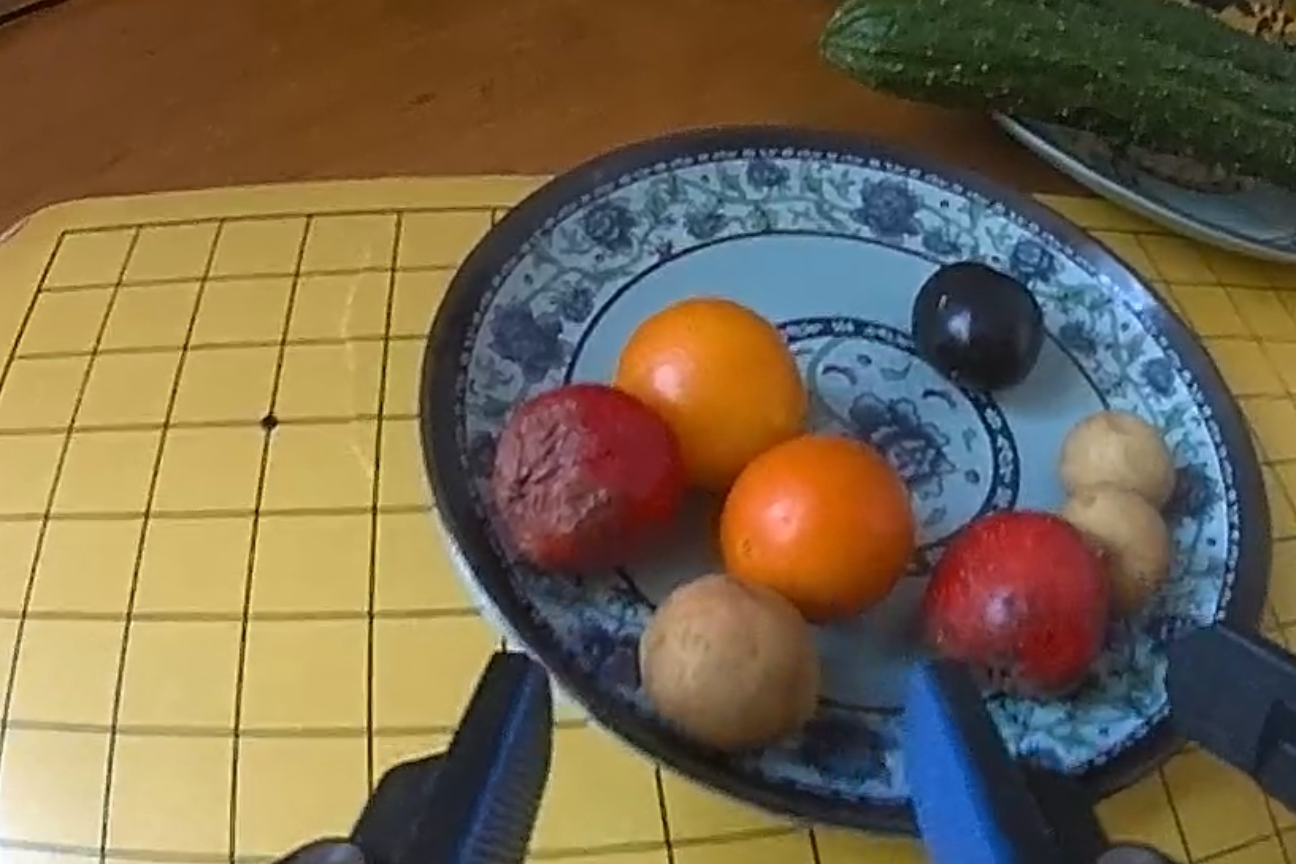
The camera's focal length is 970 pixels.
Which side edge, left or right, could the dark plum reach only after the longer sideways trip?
left
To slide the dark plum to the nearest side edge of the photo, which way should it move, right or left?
right
